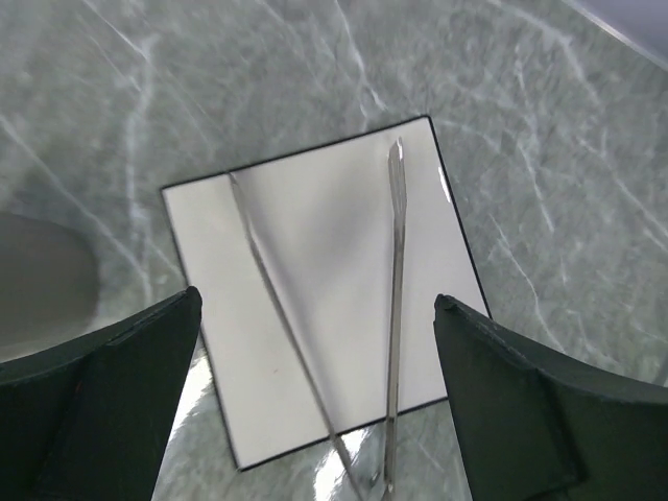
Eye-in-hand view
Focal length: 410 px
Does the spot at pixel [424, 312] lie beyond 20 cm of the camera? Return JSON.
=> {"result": true}
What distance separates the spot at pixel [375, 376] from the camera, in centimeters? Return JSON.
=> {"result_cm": 30.7}
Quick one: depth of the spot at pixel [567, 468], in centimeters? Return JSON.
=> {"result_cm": 6.5}
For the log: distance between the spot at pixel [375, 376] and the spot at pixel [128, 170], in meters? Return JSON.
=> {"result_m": 0.251}
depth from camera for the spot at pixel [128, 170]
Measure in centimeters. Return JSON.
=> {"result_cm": 32.3}
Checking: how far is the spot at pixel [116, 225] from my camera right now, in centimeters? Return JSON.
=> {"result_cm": 31.8}
